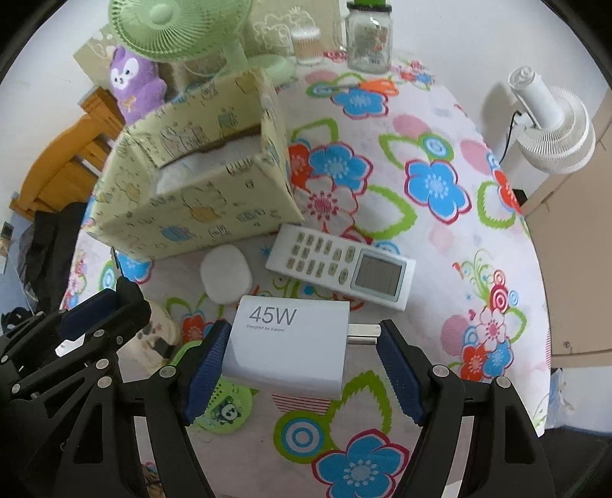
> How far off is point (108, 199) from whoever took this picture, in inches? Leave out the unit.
7.0
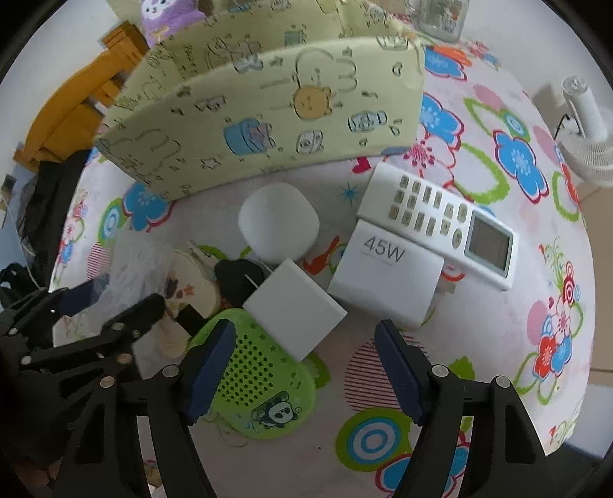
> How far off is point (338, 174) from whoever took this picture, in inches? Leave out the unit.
6.5
